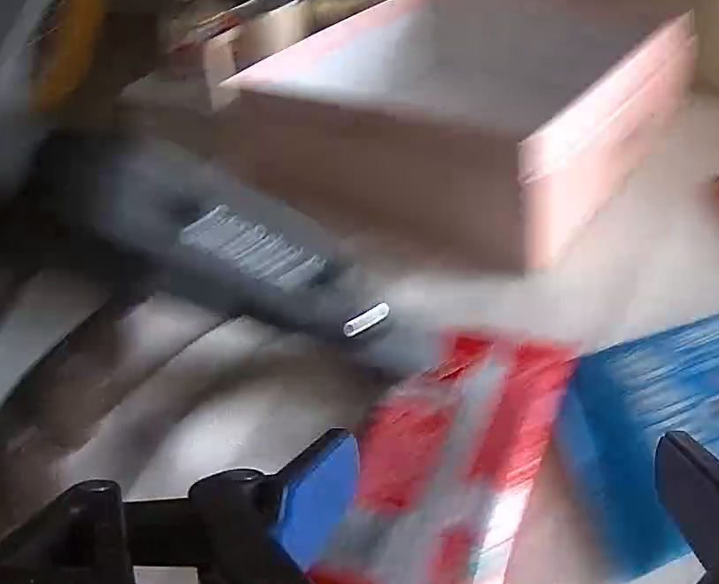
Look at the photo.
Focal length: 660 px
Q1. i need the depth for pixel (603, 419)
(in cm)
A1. 20.6 centimetres

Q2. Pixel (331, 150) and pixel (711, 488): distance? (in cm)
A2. 26.8 centimetres

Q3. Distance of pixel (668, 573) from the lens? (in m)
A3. 0.165 metres

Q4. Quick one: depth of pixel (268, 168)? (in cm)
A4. 37.7 centimetres

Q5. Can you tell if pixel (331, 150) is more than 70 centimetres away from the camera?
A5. nope

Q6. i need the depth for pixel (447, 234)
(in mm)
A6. 306 millimetres

